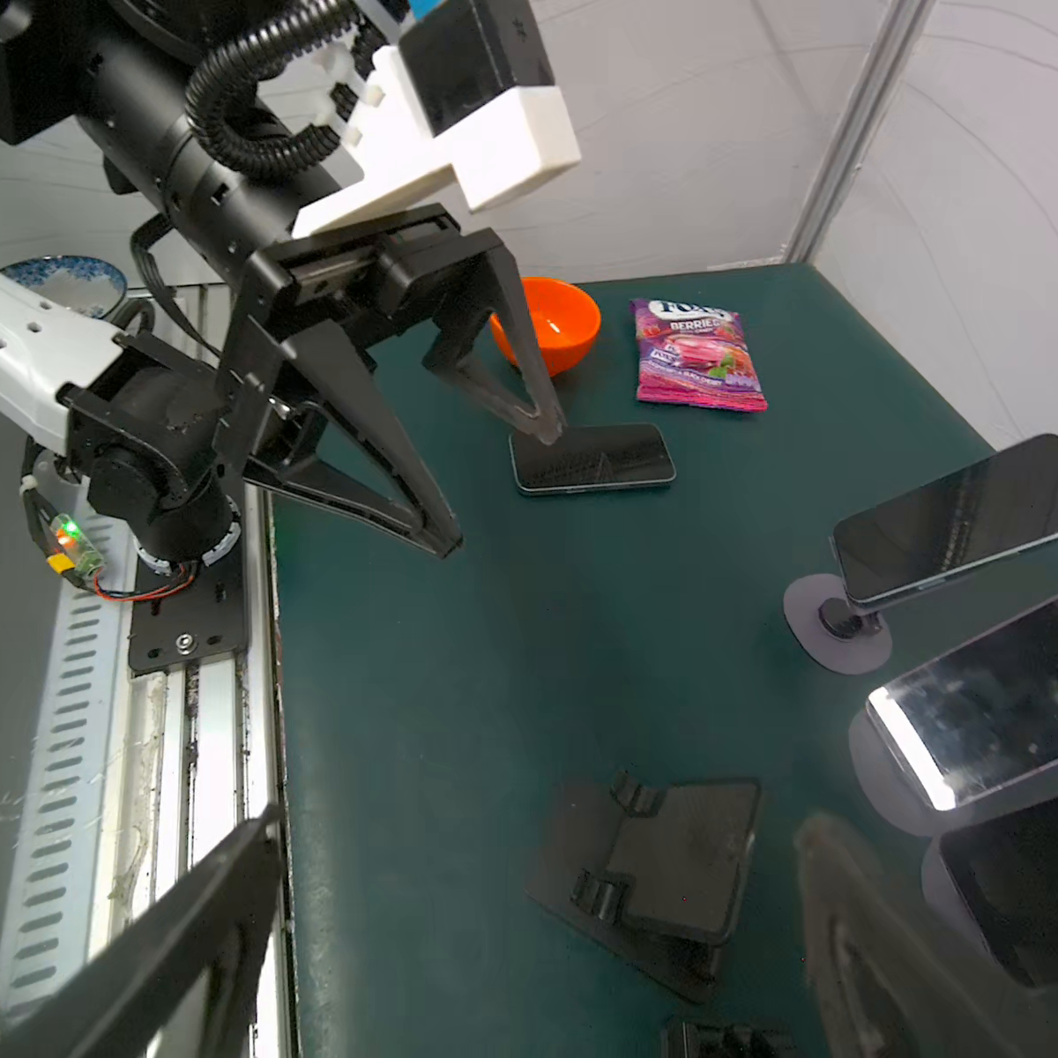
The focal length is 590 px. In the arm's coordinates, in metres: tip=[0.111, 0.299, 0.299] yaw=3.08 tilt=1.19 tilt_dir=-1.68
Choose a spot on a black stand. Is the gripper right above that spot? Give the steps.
Black stand: at (642, 868)
Spot straight below the gripper: (463, 1000)
Gap right in the picture ≈ 0.081 m
Gap up in the picture ≈ 0.044 m
Picture right, in the arm's axes = (cos(yaw), sin(yaw)) = (cos(3.08), sin(3.08)) = (-0.998, 0.062)
Picture up, in the arm's axes = (-sin(yaw), cos(yaw)) = (-0.062, -0.998)
Move = gap right * picture right + gap up * picture up = 0.081 * (-0.998, 0.062) + 0.044 * (-0.062, -0.998) = (-0.084, -0.039) m
Goal = tip + move = (0.111, 0.299) + (-0.084, -0.039) = (0.027, 0.260) m
Distance to move = sqrt((-0.084)^2 + (-0.039)^2) = 0.093 m
Lined up (within 0.02 m)? 0.093 >= 0.02, so no
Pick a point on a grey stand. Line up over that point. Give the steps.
Grey stand: at (847, 641)
Spot straight below the gripper: (463, 1000)
Gap right in the picture ≈ 0.283 m
Gap up in the picture ≈ 0.210 m
Picture right, in the arm's axes = (cos(yaw), sin(yaw)) = (cos(3.08), sin(3.08)) = (-0.998, 0.062)
Picture up, in the arm's axes = (-sin(yaw), cos(yaw)) = (-0.062, -0.998)
Move = gap right * picture right + gap up * picture up = 0.283 * (-0.998, 0.062) + 0.210 * (-0.062, -0.998) = (-0.295, -0.192) m
Goal = tip + move = (0.111, 0.299) + (-0.295, -0.192) = (-0.184, 0.107) m
Distance to move = sqrt((-0.295)^2 + (-0.192)^2) = 0.352 m
Lined up to begin with (within 0.02 m)? 0.352 >= 0.02, so no
